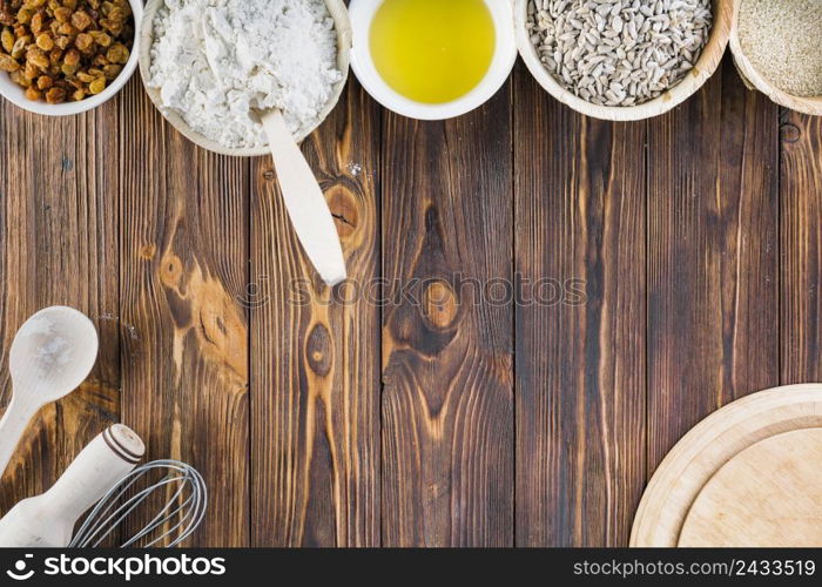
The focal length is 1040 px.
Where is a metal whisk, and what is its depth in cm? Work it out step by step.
Position in the image: (134, 497)
Opposite edges: (68, 545), (206, 487)
Span in pixels = √((206 - 68)² + (545 - 487)²) = 150 px
Physical span ≈ 10.9 cm
Distance from the camera = focal length × physical span / span in pixels = 1040 × 10.9 / 150 = 75.6 cm
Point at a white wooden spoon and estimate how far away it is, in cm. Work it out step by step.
Position in the image: (303, 200)
Opposite edges: (268, 110), (338, 282)
Span in pixels = √((338 - 268)² + (282 - 110)²) = 186 px
Physical span ≈ 12.0 cm
Distance from the camera = focal length × physical span / span in pixels = 1040 × 12.0 / 186 = 67.1 cm
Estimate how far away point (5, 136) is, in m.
0.76
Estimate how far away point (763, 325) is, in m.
0.76
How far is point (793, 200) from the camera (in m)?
0.76
